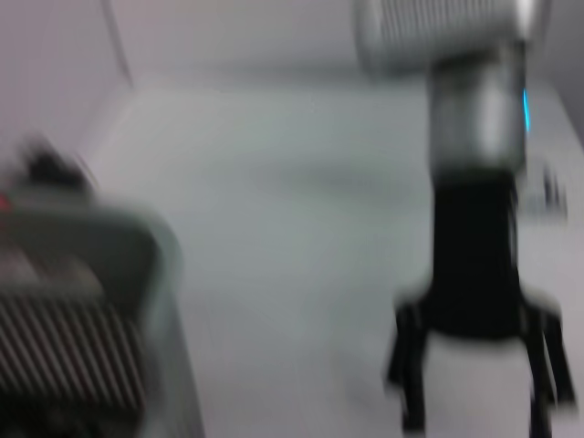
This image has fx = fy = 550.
For this image, determine the depth of the point at <303, 83>. In cm, please. Answer in JSON. Answer: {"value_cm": 77.8}
camera distance: the point at <301, 213> less than the point at <261, 400>? Answer in JSON. Answer: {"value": false}
Could you check if the point at <383, 206> is closer to the camera than 100 cm? Answer in JSON. Answer: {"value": true}
I need to know if the point at <74, 364> is closer than 60 cm to the camera. Answer in JSON. Answer: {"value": true}
So how far away from us is the point at <78, 216> in this picture in cm? Answer in JSON. Answer: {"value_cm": 31.6}
The point at <432, 366>: more than 100 cm from the lens or not? Answer in JSON. Answer: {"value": false}
